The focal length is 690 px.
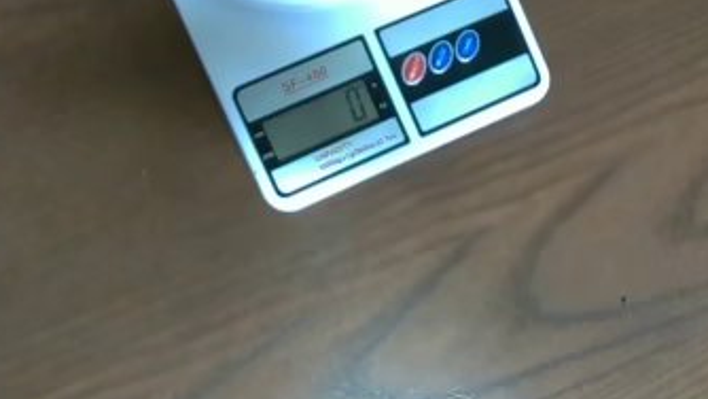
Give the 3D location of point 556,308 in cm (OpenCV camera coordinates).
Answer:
(10.1, 5.4, 33.7)

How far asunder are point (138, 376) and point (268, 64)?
15.7 cm

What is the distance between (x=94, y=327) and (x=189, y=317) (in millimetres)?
44

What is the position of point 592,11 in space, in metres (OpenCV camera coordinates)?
(0.126, -0.099, 0.361)

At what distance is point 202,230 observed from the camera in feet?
1.09

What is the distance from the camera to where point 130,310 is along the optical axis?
0.33 m

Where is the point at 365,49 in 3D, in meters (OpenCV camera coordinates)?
(0.006, -0.071, 0.329)

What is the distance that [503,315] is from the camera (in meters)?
0.34

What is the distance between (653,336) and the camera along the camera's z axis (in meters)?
0.34

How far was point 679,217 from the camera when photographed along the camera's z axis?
1.141 ft

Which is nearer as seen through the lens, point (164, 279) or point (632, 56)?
point (164, 279)

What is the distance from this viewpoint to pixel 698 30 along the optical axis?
0.36m

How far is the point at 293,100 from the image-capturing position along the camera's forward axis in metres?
0.32

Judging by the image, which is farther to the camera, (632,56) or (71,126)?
(632,56)

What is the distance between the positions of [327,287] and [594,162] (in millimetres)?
150

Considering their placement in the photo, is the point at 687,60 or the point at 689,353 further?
the point at 687,60

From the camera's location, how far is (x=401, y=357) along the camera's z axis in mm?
330

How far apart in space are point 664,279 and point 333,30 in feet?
0.68

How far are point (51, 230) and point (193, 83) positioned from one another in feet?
0.32

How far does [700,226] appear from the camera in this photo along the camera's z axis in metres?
0.35

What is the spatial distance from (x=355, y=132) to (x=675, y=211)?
0.17 m
